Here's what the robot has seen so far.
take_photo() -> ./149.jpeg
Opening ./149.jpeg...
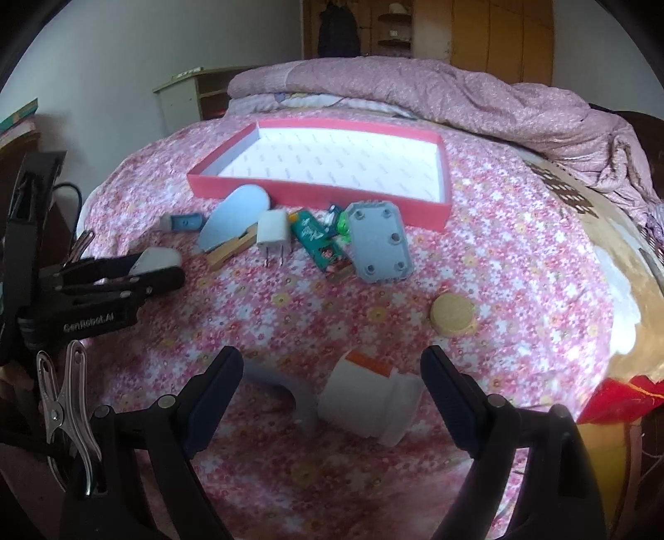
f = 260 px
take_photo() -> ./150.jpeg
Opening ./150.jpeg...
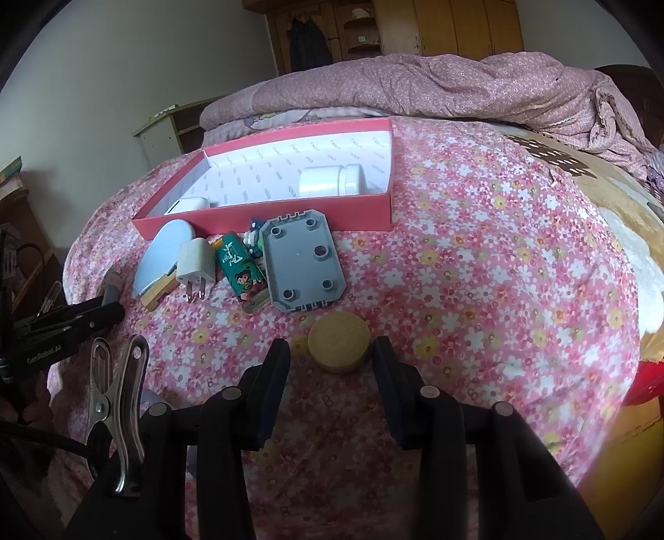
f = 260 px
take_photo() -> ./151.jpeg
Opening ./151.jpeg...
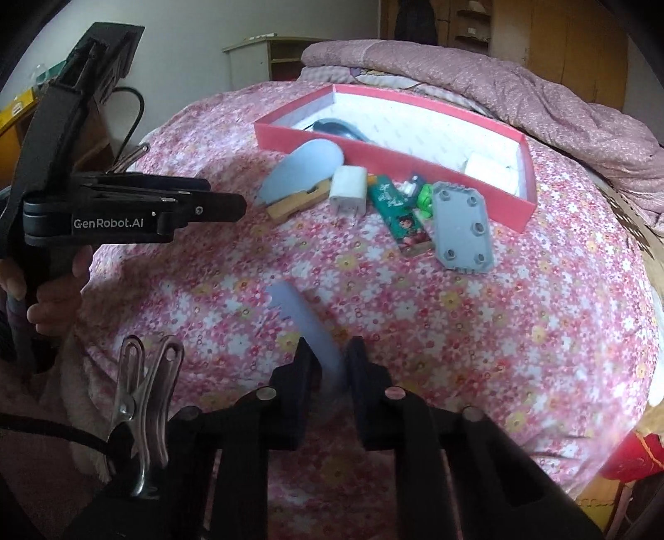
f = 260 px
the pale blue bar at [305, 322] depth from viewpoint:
5 inches
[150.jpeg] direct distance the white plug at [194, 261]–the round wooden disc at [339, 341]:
5 inches
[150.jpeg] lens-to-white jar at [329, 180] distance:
6 inches
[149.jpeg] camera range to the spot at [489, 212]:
9 inches
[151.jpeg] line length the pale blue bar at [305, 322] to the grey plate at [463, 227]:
5 inches
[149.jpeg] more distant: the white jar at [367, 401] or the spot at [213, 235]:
the spot at [213, 235]
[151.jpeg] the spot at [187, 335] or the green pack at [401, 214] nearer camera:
the spot at [187, 335]
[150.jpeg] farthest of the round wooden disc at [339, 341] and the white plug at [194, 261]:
the white plug
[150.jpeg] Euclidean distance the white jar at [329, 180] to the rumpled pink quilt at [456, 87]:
26 inches
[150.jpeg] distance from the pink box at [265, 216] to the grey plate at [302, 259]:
2 inches
